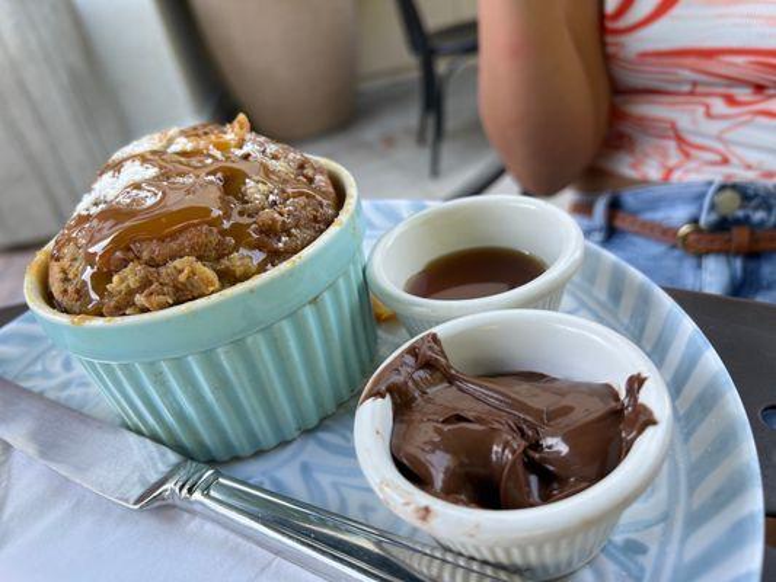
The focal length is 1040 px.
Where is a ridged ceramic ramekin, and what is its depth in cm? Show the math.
Pixel: (235, 348)
Opposite edges: (98, 383), (369, 313)
Apparent span = √((369 − 98)² + (383 − 313)²) = 280 px
Real span ≈ 7.6 cm
Depth = focal length × real span / apparent span = 1040 × 7.6 / 280 = 28.2 cm
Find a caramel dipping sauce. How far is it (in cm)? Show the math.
Pixel: (475, 274)
Opposite edges: (405, 284), (545, 264)
Apparent span = √((545 − 405)² + (284 − 264)²) = 141 px
Real span ≈ 4.3 cm
Depth = focal length × real span / apparent span = 1040 × 4.3 / 141 = 31.7 cm
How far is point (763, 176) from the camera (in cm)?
36.2
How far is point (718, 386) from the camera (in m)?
0.27
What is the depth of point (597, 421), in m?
0.24
